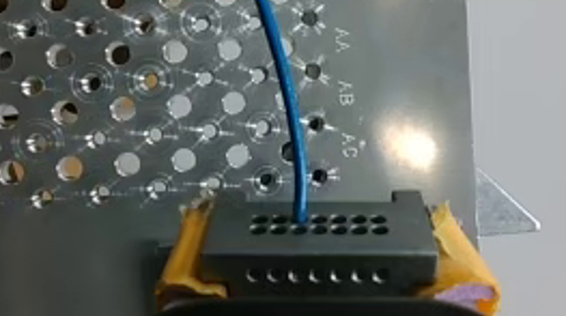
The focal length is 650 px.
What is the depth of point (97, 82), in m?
0.234
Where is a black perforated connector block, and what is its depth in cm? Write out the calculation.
Position in the image: (362, 250)
Opposite edges: (205, 243), (433, 243)
Size in pixels = 433 - 205 = 228 px
True size ≈ 3.9 cm
Distance = focal length × true size / size in pixels = 650 × 3.9 / 228 = 11.1 cm
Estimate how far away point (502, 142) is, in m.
0.273
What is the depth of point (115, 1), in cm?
23.4
